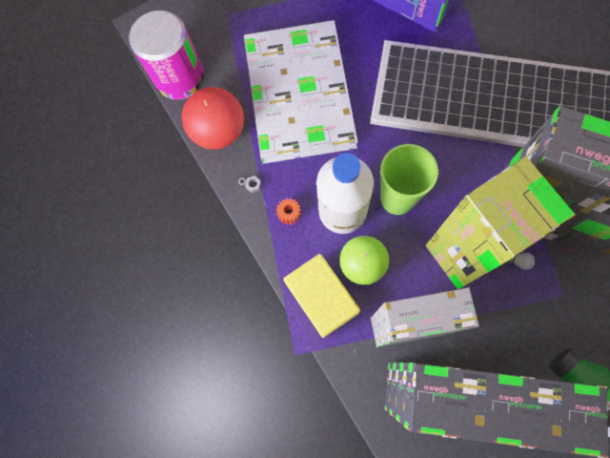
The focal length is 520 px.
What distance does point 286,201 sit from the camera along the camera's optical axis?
27.36 inches

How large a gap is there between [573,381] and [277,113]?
490 millimetres

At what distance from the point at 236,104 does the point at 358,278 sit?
28.2 centimetres

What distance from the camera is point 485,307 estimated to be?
66.8 centimetres

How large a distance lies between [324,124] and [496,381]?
41.5cm

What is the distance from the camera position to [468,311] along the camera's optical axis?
49.3 centimetres

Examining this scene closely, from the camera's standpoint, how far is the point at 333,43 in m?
0.753

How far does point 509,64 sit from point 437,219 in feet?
0.825

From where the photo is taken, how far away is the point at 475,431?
0.432m

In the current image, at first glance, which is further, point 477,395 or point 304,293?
point 304,293

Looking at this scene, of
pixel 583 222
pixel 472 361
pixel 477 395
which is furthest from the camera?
pixel 472 361

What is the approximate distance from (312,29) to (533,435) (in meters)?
0.598

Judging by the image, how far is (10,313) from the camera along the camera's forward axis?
4.420ft

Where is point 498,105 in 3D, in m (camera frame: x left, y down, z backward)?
(-0.268, -0.171, -0.719)

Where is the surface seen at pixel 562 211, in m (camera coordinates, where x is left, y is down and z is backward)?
(-0.237, -0.016, -0.475)

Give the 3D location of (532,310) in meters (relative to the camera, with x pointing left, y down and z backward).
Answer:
(-0.292, 0.105, -0.664)

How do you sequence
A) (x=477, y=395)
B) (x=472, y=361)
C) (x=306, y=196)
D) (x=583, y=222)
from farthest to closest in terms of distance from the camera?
(x=306, y=196), (x=472, y=361), (x=583, y=222), (x=477, y=395)

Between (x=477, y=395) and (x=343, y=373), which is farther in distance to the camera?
(x=343, y=373)

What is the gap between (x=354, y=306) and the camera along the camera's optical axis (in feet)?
2.089

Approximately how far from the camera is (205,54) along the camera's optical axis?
0.781m

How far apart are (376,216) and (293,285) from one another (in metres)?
0.154

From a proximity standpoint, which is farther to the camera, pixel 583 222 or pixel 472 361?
pixel 472 361

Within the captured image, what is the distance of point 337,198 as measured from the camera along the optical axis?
0.582 metres
